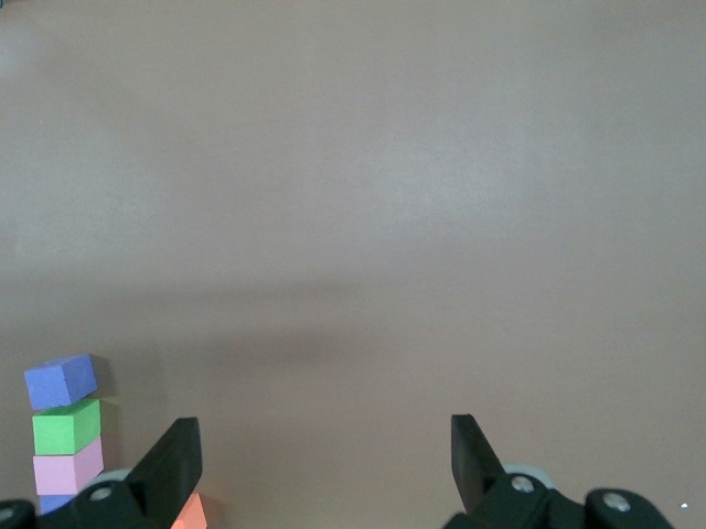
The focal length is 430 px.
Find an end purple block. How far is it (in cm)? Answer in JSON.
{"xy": [61, 381], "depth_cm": 60.4}
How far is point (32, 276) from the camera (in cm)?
65.6
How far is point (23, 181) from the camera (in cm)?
64.3
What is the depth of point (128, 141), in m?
0.630
